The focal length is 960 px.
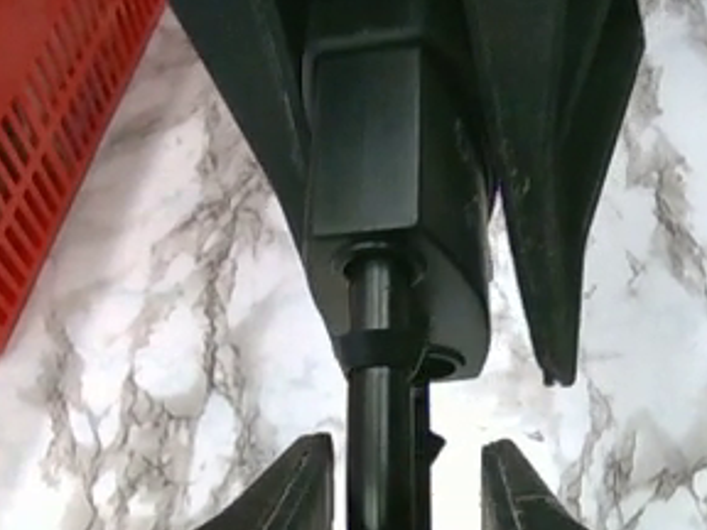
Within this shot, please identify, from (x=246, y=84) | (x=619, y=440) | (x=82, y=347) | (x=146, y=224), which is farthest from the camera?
(x=146, y=224)

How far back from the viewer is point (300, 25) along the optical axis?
168 mm

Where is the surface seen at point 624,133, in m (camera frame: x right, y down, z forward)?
(0.186, -0.090, 0.653)

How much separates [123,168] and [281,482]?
0.601 metres

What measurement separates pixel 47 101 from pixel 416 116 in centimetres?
53.0

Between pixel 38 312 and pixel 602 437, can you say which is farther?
pixel 38 312

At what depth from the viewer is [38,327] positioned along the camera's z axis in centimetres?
62.4

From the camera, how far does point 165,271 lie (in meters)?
0.637

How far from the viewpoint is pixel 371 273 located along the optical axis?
0.432 feet

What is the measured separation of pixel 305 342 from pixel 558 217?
434 millimetres

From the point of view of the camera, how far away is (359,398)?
0.126 m

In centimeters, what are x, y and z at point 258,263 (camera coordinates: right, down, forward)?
(-6.0, 0.0, 62.9)

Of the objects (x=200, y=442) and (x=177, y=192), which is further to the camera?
(x=177, y=192)

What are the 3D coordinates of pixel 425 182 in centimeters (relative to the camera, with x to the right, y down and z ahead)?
(1.0, -1.1, 13.4)

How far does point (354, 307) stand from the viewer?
13.2cm

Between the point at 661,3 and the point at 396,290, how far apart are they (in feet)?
2.192

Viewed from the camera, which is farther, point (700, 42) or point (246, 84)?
point (700, 42)

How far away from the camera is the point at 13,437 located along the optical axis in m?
0.577

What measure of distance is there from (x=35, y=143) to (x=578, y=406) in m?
0.366

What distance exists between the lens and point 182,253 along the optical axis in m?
0.643

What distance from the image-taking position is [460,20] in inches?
6.01

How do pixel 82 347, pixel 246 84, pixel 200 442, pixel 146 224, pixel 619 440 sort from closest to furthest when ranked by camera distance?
pixel 246 84 < pixel 619 440 < pixel 200 442 < pixel 82 347 < pixel 146 224

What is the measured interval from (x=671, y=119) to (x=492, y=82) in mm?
544
